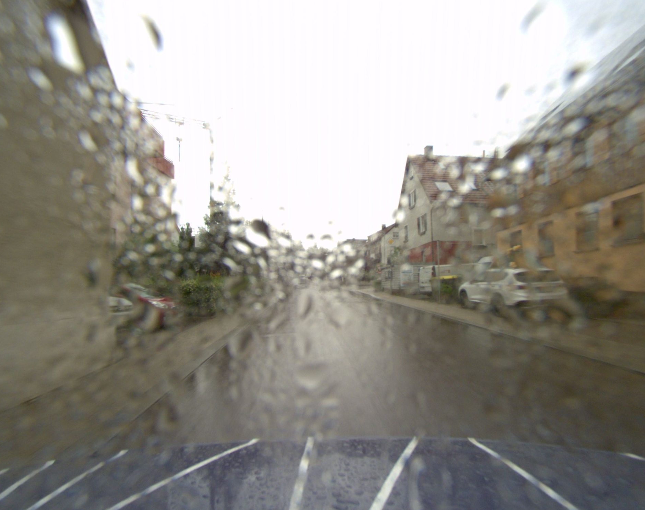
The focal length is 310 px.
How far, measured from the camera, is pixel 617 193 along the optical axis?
9939 millimetres

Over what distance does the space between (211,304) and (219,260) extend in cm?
1509

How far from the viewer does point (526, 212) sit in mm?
14183

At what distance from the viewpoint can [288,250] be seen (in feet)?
162

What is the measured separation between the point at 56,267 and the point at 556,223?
15.1m

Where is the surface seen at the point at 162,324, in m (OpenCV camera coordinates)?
(-4.90, 2.12, 9.20)

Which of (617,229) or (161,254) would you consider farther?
(161,254)

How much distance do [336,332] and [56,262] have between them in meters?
6.68

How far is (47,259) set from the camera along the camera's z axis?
4211 mm

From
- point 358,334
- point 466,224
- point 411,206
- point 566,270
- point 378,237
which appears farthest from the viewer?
point 378,237

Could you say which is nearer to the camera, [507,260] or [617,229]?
[617,229]

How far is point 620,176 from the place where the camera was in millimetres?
9759

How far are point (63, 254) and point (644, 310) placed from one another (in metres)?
13.5

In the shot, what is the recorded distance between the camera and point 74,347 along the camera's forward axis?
14.8 feet

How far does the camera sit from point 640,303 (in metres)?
8.97

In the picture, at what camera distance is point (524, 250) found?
14361 millimetres

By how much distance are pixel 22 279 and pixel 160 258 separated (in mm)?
11934

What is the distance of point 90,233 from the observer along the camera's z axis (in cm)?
507

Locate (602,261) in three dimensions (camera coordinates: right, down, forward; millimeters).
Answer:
(8886, 256, 10284)

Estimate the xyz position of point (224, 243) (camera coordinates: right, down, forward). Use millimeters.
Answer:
(-8313, -850, 26194)

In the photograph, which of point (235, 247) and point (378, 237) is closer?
point (235, 247)

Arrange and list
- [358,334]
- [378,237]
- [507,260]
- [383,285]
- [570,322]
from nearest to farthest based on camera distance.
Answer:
[358,334], [570,322], [507,260], [383,285], [378,237]

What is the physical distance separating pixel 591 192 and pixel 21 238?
14.6m
